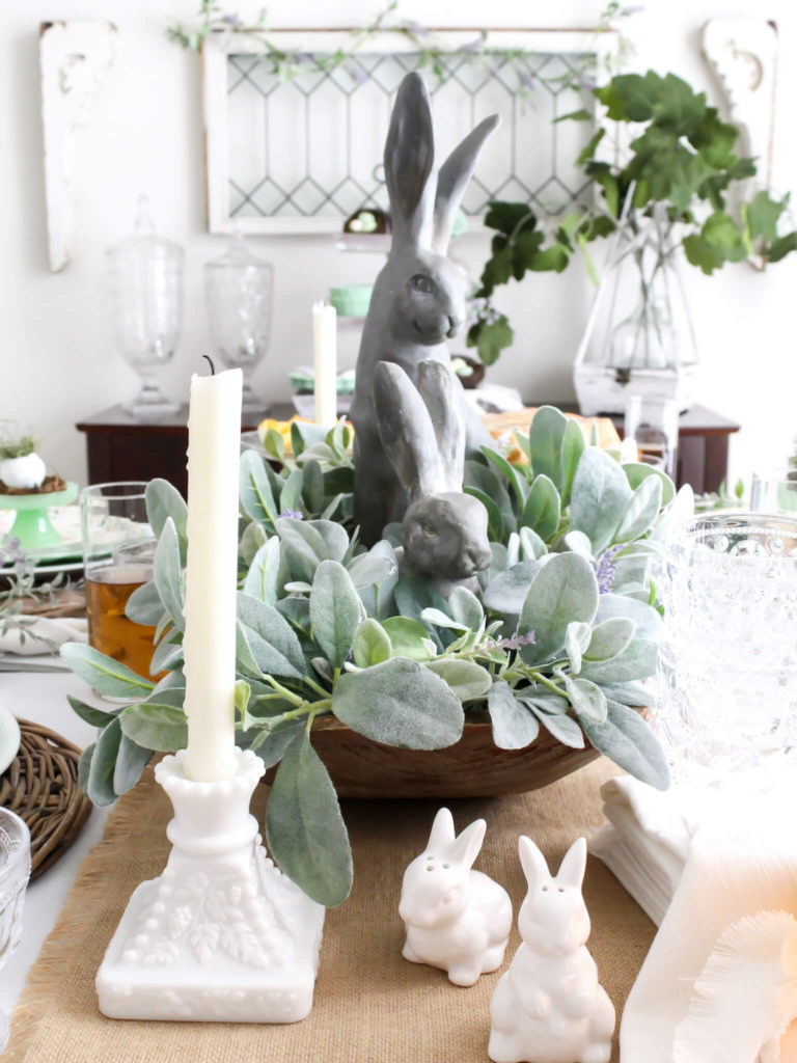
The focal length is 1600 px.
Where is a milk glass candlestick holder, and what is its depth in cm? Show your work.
Position in the image: (214, 918)
Opposite edges: (205, 1019), (237, 750)
Apparent size = √((237 - 205)² + (1019 - 750)²) = 271 px
Real size ≈ 12.5 cm
Distance = focal length × real size / apparent size = 1600 × 12.5 / 271 = 73.8 cm
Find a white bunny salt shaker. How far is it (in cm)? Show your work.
Position in the image: (454, 905)
Opposite edges: (441, 808), (465, 984)
Apparent size = √((465 - 441)² + (984 - 808)²) = 178 px
Real size ≈ 8.4 cm
Distance = focal length × real size / apparent size = 1600 × 8.4 / 178 = 75.5 cm
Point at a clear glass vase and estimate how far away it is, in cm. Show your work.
Position in the image: (146, 306)
Opposite edges: (142, 195), (150, 412)
Apparent size = √((150 - 142)² + (412 - 195)²) = 217 px
Real size ≈ 38.6 cm
Distance = focal length × real size / apparent size = 1600 × 38.6 / 217 = 284.6 cm
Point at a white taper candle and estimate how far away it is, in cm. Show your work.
Position in the image: (212, 576)
Opposite edges: (209, 781), (215, 375)
Apparent size = √((215 - 209)² + (781 - 375)²) = 406 px
Real size ≈ 17.8 cm
Distance = focal length × real size / apparent size = 1600 × 17.8 / 406 = 70.1 cm
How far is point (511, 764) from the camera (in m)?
0.83
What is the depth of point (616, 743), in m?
0.77
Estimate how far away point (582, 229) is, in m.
2.87
